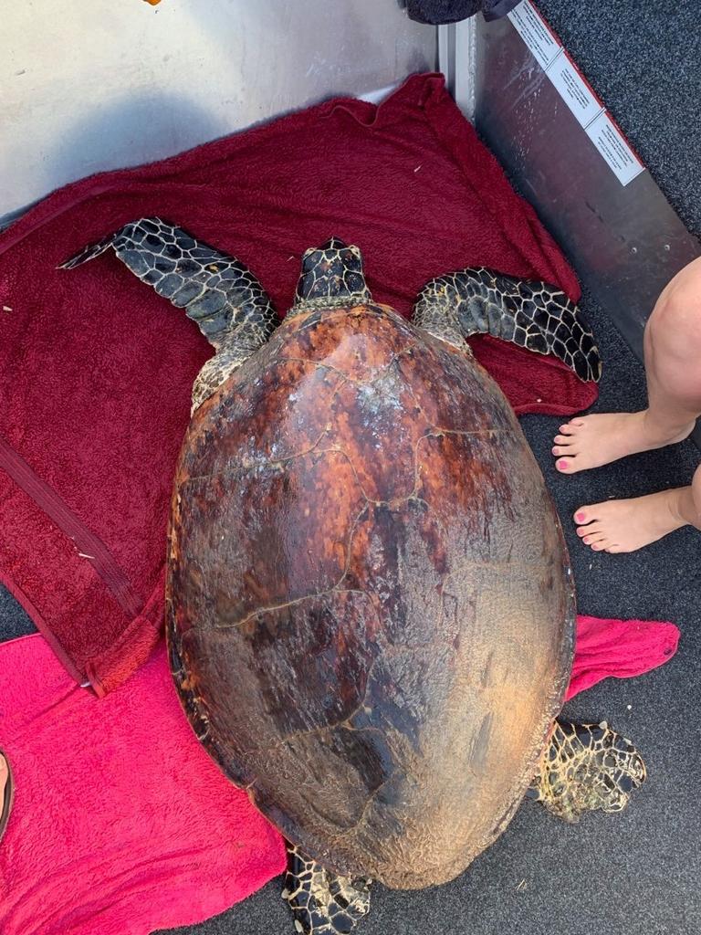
How long is the turtle shell in meters? Answer in a sentence.
I'd say 0.82 m.
Hey, how wide's the turtle shell in meters? Answer in a sentence.
It's about 0.57 m across.
Give the depth of the turtle shell relative to the camera. I need it in meters. Tell me briefly.
1.59 m from the camera.
